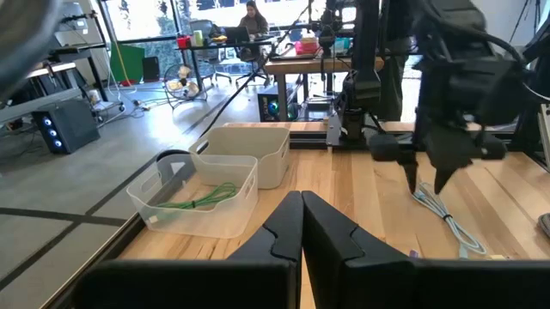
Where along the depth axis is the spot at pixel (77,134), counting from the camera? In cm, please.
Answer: 299.7 cm
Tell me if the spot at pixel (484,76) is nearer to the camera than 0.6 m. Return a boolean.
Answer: true
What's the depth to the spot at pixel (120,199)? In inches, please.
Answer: 80.2 in
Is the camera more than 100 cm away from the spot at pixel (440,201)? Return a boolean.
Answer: false
